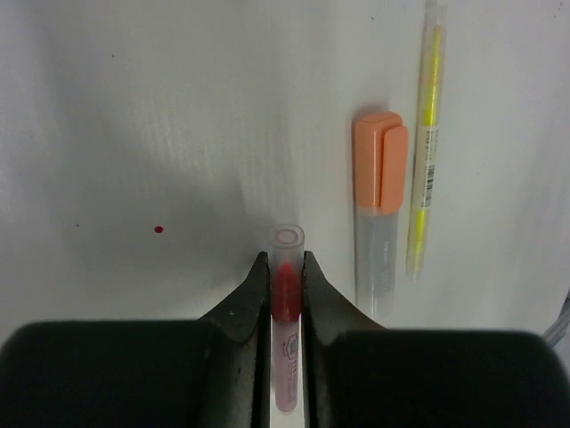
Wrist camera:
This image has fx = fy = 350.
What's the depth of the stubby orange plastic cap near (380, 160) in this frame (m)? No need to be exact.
approximately 0.15 m
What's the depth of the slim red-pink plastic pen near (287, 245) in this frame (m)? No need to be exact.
approximately 0.13 m
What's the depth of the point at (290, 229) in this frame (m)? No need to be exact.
approximately 0.15 m
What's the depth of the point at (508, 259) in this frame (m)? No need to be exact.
approximately 0.33 m
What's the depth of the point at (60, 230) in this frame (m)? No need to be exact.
approximately 0.10 m
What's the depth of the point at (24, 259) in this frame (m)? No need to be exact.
approximately 0.10 m
